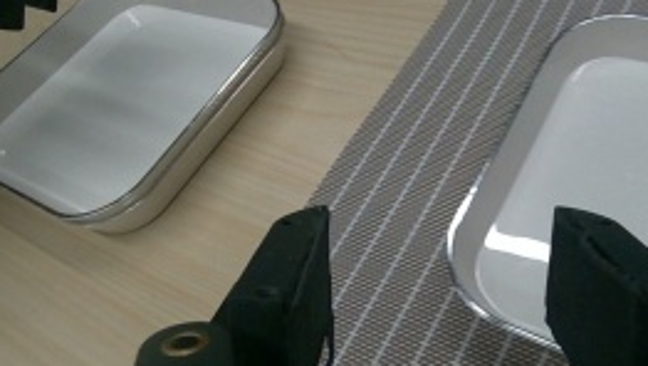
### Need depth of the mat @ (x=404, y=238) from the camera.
Roughly 0.210 metres

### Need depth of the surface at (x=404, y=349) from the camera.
Roughly 0.183 metres

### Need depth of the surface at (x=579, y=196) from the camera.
Roughly 0.196 metres

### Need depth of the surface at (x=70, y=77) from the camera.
Roughly 0.342 metres

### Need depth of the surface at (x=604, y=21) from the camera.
Roughly 0.222 metres

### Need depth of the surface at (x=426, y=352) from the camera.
Roughly 0.180 metres

